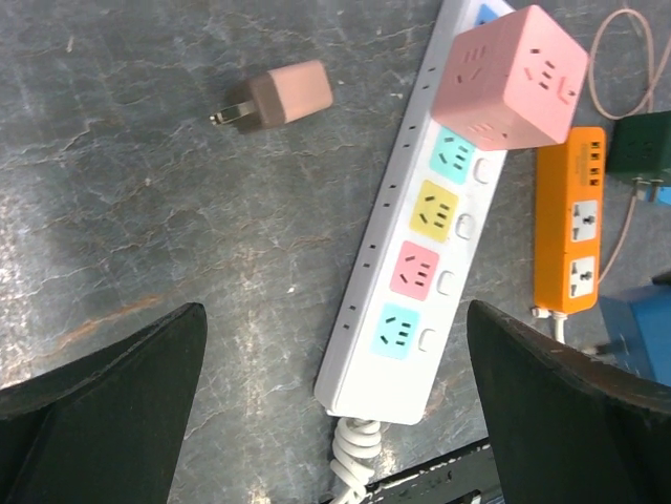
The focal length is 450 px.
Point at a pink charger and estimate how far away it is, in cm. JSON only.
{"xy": [511, 84], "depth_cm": 24.1}
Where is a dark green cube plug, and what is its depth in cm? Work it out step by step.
Position in the image: (658, 139)
Edge pixels: (652, 183), (658, 112)
Apparent size = √((658 - 652)² + (183 - 112)²) = 71 px
Physical size ≈ 6.3 cm
Depth = focal length · physical size / apparent size = 450 · 6.3 / 71 = 39.9 cm
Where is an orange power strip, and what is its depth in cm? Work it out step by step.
Position in the image: (569, 162)
Edge pixels: (566, 314), (572, 129)
Apparent size = √((572 - 566)² + (314 - 129)²) = 185 px
Physical size ≈ 15.5 cm
Depth = focal length · physical size / apparent size = 450 · 15.5 / 185 = 37.7 cm
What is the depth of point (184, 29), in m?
0.240
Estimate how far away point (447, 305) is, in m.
0.319
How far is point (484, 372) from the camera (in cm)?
12.9
